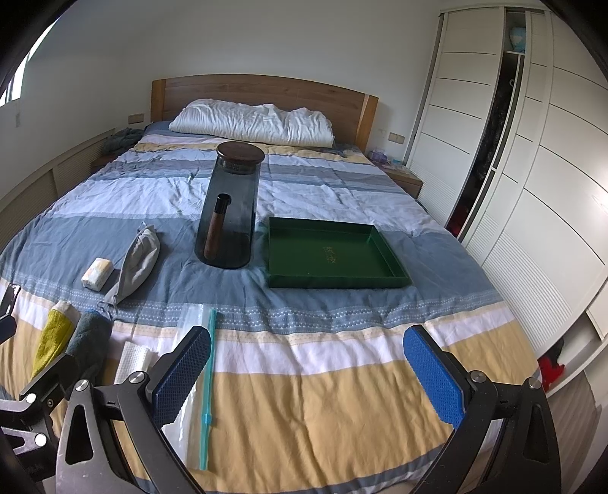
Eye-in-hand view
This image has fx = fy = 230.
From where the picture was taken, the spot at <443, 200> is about 1.587 meters away.
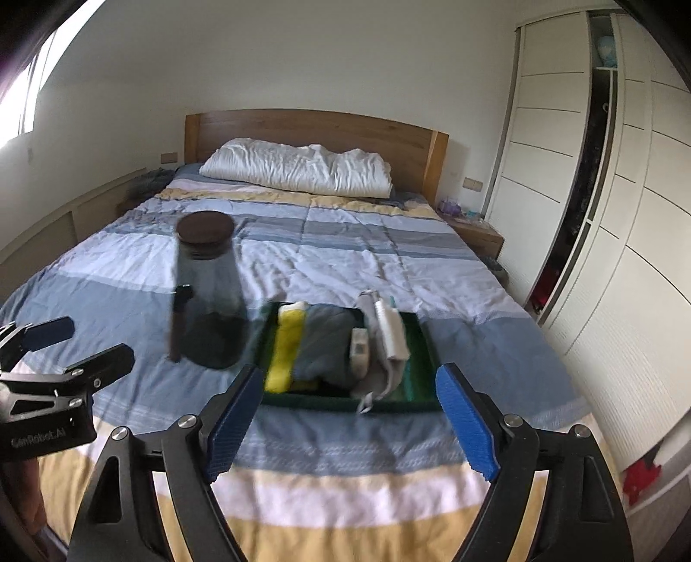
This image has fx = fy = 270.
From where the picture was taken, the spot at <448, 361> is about 0.484 meters away.
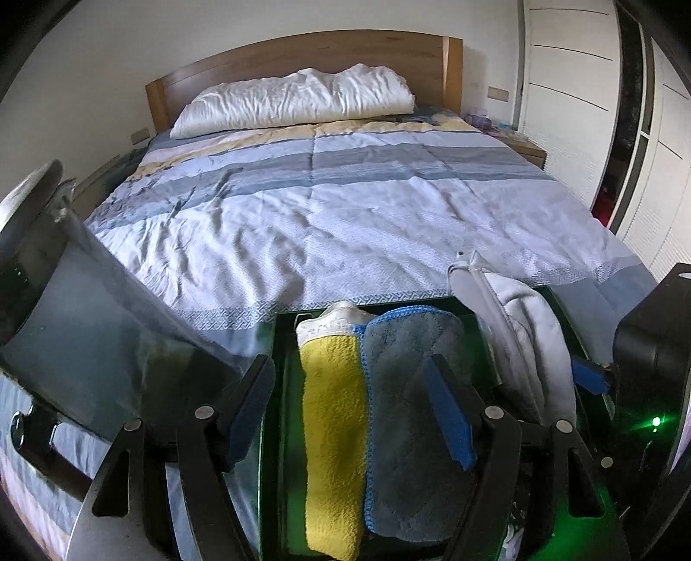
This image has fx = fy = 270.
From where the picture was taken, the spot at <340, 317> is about 0.214 meters away.
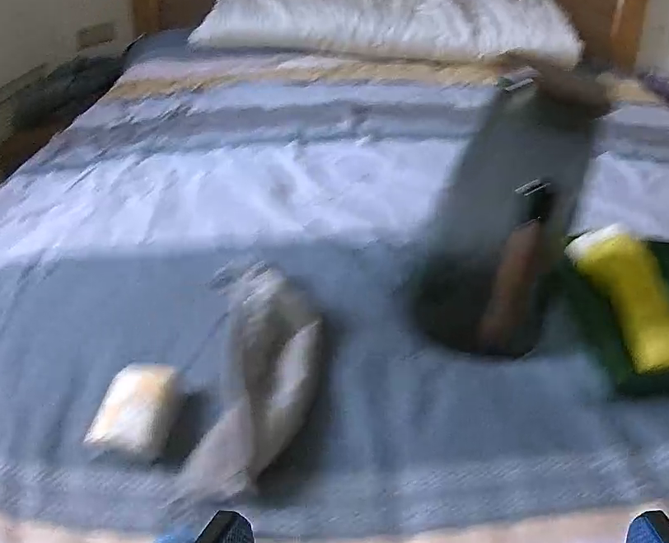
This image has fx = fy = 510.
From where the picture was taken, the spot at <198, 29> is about 1.300 meters away.
